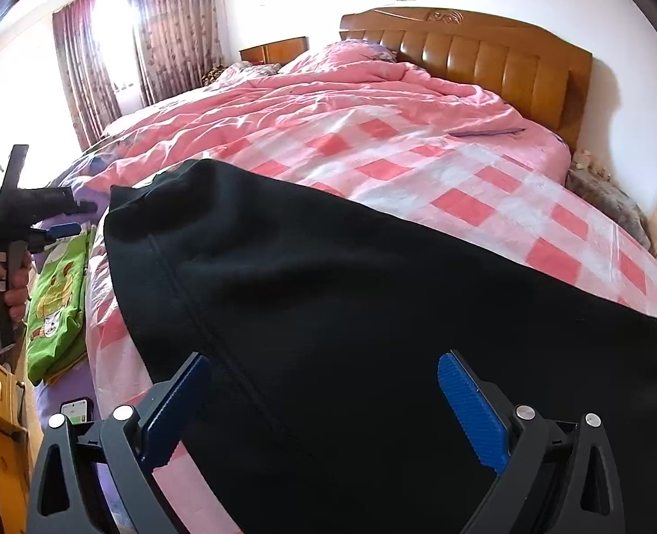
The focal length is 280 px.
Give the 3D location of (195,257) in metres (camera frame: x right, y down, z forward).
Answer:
(-0.115, -0.009, 0.220)

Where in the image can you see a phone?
(77,411)

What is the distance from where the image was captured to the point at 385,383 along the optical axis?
14.8cm

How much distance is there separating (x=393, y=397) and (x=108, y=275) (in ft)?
0.984

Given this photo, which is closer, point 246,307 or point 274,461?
point 274,461

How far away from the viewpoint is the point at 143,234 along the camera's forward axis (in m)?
0.245

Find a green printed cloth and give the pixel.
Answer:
(55, 312)

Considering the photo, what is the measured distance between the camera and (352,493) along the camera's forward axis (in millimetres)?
106

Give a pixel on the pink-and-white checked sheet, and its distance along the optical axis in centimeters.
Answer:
(457, 177), 31.1 centimeters

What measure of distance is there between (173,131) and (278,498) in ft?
2.865

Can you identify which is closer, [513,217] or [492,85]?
[513,217]

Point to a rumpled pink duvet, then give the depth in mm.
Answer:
(323, 98), 645 mm

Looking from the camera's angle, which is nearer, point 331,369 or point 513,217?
point 331,369

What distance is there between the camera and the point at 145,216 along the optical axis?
256mm

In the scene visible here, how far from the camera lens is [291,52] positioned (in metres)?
2.245

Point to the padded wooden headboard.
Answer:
(493,57)

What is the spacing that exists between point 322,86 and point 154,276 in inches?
40.39

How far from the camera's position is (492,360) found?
5.76 inches

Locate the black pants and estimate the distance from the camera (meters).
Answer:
(368, 317), 0.177 meters

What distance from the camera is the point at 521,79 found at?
913mm

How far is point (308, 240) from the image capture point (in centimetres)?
22.7

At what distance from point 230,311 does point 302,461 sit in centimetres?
11.1

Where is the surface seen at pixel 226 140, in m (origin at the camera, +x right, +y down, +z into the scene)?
(-0.222, -0.280, 0.531)
